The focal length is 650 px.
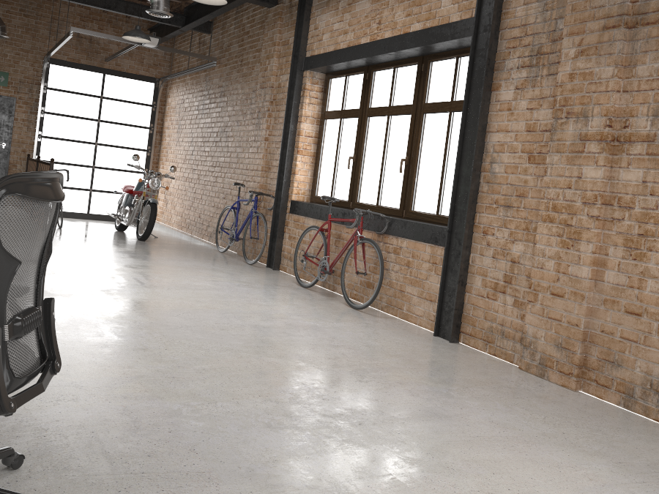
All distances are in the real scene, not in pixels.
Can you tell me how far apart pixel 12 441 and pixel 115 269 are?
4387 millimetres

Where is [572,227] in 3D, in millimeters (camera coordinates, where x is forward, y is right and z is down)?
(4438, 1644, -132)

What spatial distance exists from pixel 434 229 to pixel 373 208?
1390 mm

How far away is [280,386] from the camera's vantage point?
3.67 meters

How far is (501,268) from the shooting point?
5.05 metres

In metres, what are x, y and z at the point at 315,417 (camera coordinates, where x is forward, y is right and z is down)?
(3.27, -0.07, 0.84)

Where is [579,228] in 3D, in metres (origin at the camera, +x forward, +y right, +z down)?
(4.39, 1.67, -0.13)

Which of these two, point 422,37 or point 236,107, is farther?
point 236,107

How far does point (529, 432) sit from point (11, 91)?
11.8 m

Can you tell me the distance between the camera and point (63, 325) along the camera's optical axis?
4.35 metres

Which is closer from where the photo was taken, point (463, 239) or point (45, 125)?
point (463, 239)

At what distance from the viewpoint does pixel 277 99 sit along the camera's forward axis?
8.70 meters

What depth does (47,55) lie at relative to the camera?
11721 millimetres

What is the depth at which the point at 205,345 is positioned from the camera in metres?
4.31

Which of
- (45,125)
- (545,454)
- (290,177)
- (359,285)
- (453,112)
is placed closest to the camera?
(545,454)

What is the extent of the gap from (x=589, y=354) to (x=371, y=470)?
7.30 feet

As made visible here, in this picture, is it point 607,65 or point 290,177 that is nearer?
point 607,65

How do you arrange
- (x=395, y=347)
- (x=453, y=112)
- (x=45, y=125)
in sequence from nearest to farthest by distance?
1. (x=395, y=347)
2. (x=453, y=112)
3. (x=45, y=125)

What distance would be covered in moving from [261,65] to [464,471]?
24.1 feet

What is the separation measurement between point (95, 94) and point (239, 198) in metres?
5.55

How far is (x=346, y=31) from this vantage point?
285 inches

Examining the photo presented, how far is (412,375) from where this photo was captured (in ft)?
14.0

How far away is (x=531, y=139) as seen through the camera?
485 centimetres
